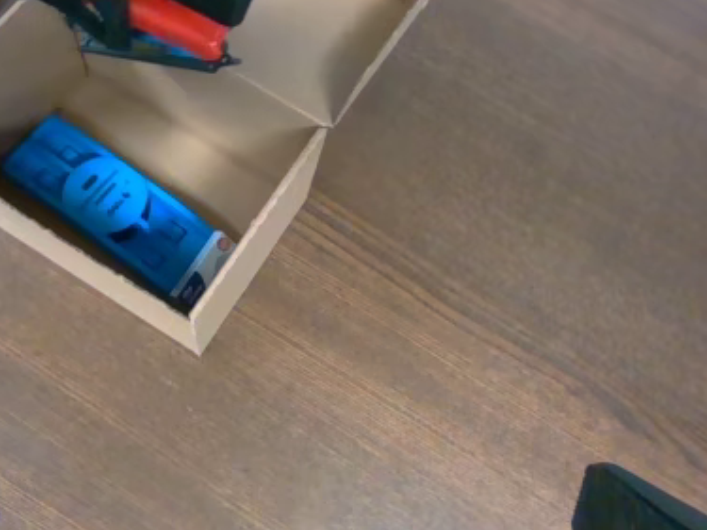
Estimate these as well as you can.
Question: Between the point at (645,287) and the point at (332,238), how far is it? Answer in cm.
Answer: 23.3 centimetres

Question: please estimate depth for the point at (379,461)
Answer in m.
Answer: 0.393 metres

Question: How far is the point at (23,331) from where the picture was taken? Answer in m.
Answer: 0.371 metres

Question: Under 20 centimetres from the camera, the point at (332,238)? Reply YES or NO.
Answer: NO

